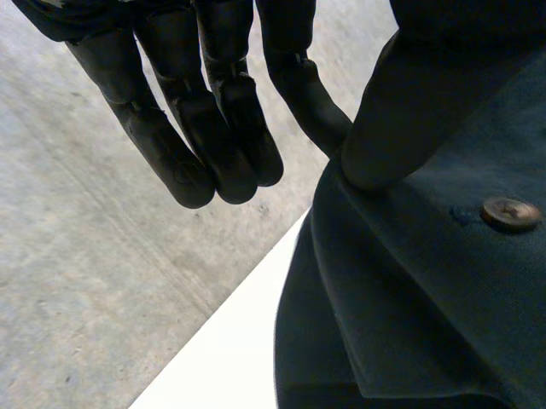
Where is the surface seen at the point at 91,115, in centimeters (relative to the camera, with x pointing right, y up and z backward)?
(-29.1, 14.7, -53.1)

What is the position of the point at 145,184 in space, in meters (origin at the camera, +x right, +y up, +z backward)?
(-0.217, 0.039, -0.566)

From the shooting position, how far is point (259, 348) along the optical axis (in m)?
0.46

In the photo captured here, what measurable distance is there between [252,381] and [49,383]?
0.983 feet

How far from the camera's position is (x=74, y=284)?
19.66 inches

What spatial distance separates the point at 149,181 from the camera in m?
0.57

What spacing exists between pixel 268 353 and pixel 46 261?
0.34 metres

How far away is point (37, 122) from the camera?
49.1 cm

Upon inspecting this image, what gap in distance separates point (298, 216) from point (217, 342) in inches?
12.31

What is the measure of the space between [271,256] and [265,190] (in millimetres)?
137

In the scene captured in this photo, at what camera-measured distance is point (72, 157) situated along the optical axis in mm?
512

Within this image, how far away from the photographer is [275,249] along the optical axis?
2.207 feet

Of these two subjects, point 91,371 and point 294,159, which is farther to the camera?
point 294,159

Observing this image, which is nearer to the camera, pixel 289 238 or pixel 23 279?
pixel 23 279

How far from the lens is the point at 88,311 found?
50.6 cm

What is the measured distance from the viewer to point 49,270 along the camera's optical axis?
19.01 inches
